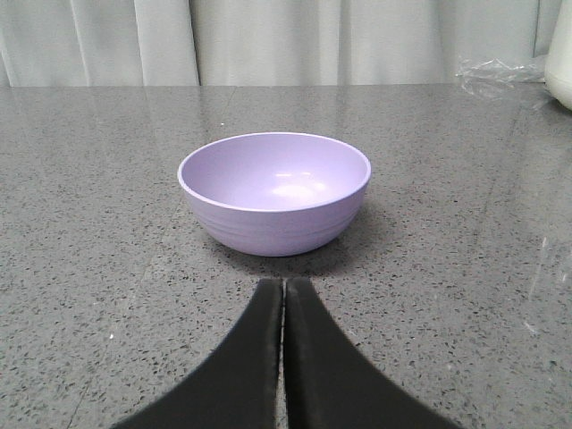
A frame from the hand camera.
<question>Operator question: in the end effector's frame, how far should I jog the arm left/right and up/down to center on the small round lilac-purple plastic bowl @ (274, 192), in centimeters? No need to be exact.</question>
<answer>left: 1 cm, then down: 5 cm</answer>
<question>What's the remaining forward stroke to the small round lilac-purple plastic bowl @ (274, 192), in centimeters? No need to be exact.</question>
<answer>24 cm</answer>
